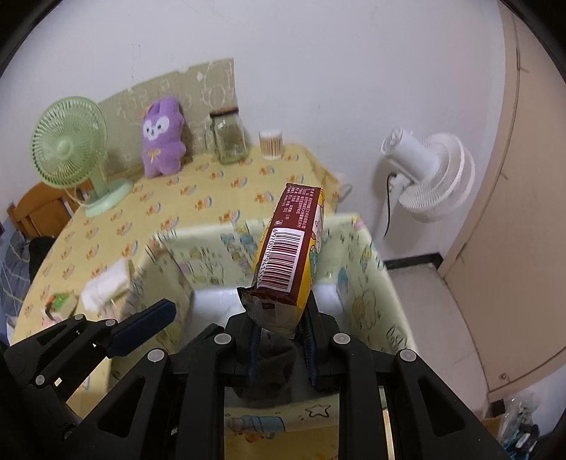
Find the depth of the spot at (123,93). Reply in plain English. About 406 millimetres.
So how far away from us is the spot at (231,344) in this picture? Reply in plain English. Roughly 75 millimetres from the viewpoint.
As seen in the photo, which lies farther from the camera: the spot at (176,366) or the spot at (427,278)? Reply in plain English. The spot at (427,278) sits farther back.
Find which of the spot at (204,319) and the spot at (293,401) lies farther from the camera. Reply in plain English. Probably the spot at (204,319).
How far from the camera would you say the spot at (282,253) is? Reply in plain English. I'd estimate 87 millimetres.
what is distance between the spot at (427,278) and the spot at (282,253)
Reply in plain English. About 1330 millimetres.
